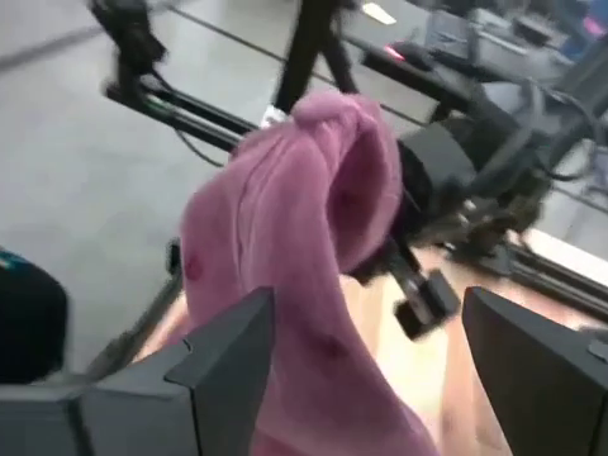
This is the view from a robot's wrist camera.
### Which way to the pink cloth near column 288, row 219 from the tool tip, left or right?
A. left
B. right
A

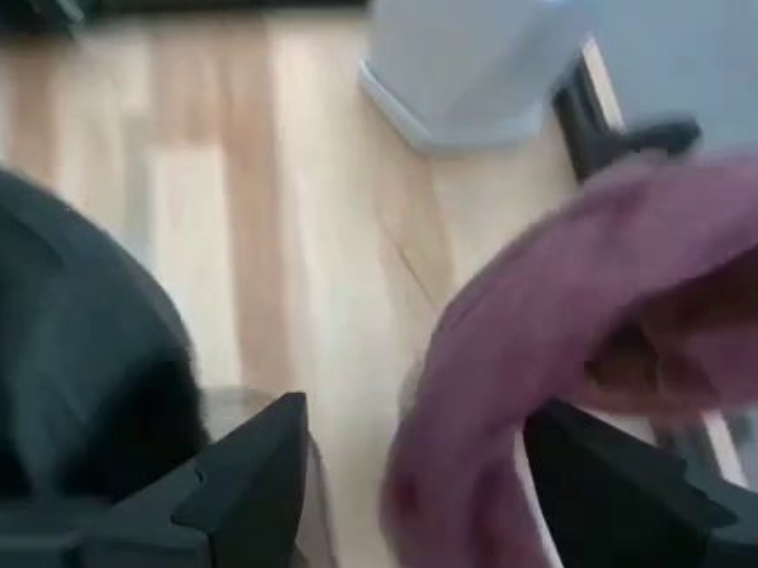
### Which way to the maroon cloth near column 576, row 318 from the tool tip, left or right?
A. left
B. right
B

